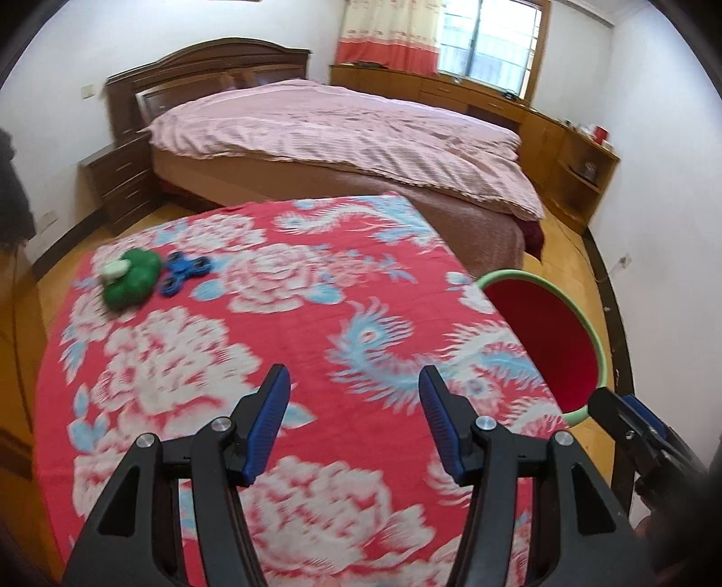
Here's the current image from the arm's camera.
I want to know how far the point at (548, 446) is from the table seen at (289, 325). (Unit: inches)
approximately 8.9 in
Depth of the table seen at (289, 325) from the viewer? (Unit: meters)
approximately 0.253 m
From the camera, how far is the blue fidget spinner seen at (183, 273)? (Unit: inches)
approximately 10.8 in
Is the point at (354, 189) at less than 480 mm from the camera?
no
